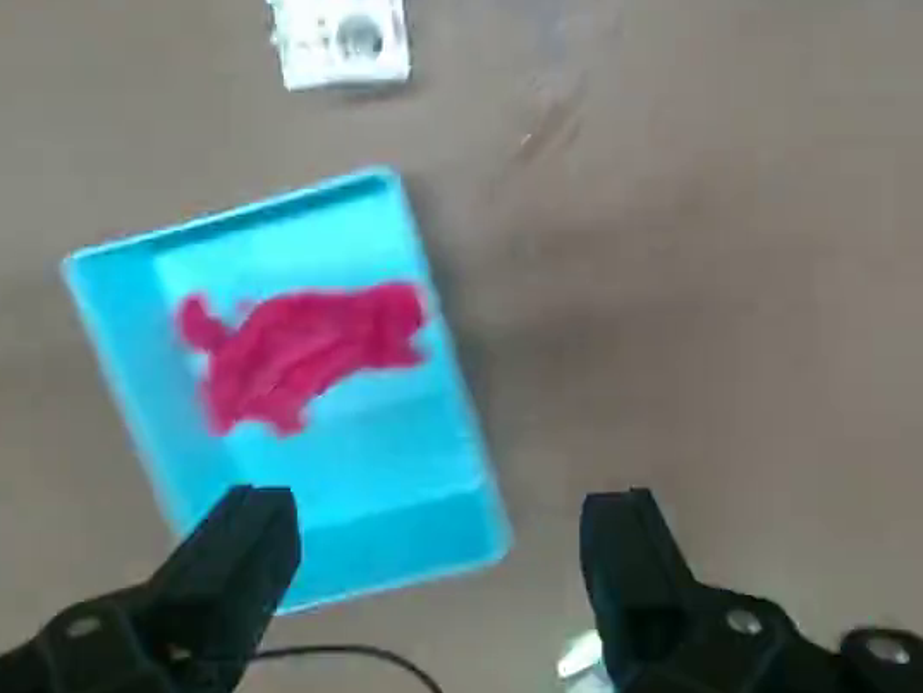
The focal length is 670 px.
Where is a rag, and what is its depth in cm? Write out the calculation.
Position in the image: (305, 346)
Edge pixels: (207, 367), (421, 353)
Size in pixels = √((421 - 207)² + (367 - 353)²) = 214 px
Physical size ≈ 18.1 cm
Distance = focal length · physical size / size in pixels = 670 · 18.1 / 214 = 56.7 cm
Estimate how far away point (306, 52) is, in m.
0.52
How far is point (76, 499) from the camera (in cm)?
62.4
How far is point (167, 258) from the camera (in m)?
0.56
